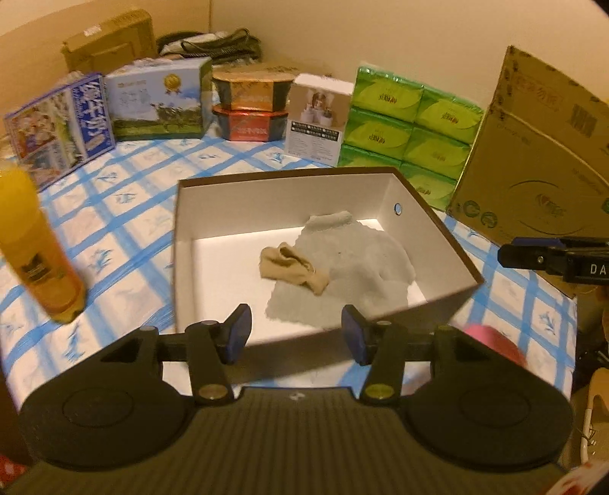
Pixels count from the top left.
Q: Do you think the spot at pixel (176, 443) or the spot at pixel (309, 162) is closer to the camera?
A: The spot at pixel (176, 443)
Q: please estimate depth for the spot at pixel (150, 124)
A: 64.2 cm
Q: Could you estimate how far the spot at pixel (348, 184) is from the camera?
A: 44.3 cm
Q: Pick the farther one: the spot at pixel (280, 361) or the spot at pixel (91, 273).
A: The spot at pixel (91, 273)
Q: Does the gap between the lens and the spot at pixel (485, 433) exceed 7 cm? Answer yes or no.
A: No
